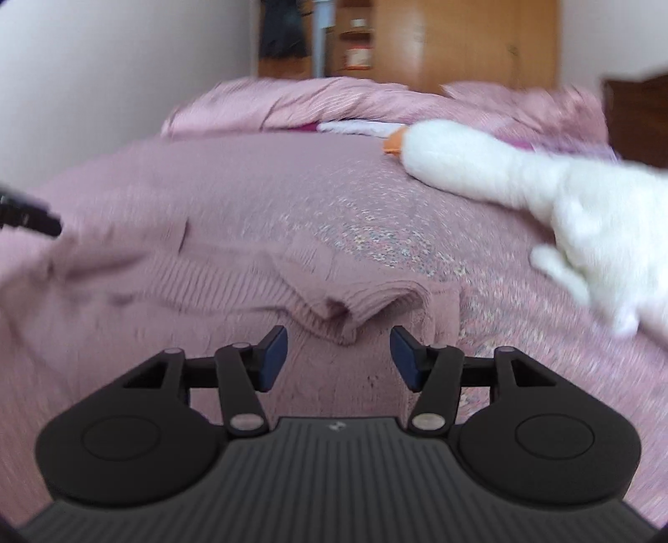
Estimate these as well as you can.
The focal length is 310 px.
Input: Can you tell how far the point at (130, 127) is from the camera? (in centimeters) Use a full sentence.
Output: The point at (130, 127) is at a depth of 174.7cm.
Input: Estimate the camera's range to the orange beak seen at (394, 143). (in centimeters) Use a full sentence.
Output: Relative to the camera, the orange beak seen at (394, 143) sits at a depth of 58.7cm.
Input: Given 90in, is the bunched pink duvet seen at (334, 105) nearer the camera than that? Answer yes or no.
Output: yes
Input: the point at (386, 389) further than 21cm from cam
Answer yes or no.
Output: no
